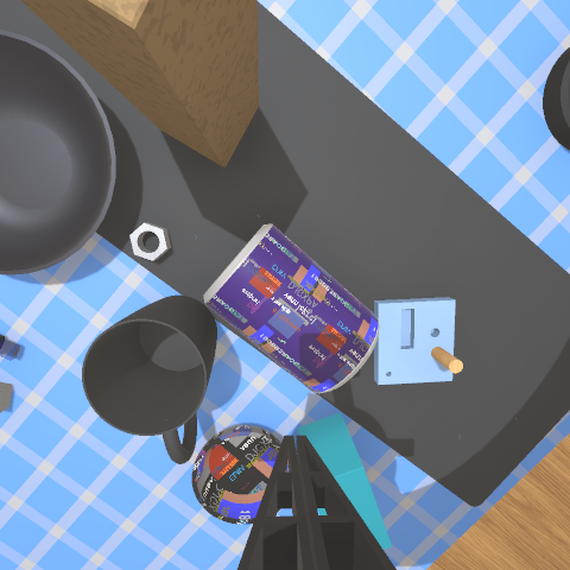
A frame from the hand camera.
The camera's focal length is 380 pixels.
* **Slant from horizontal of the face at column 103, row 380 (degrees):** 89
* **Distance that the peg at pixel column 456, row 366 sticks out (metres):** 0.03
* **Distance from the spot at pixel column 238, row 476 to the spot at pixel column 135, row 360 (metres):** 0.14
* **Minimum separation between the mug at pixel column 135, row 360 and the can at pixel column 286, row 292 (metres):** 0.01
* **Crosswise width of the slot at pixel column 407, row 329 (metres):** 0.01
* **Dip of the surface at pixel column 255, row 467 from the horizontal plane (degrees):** 0
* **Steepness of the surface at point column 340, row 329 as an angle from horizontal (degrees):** 23
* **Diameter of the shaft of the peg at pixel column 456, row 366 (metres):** 0.01
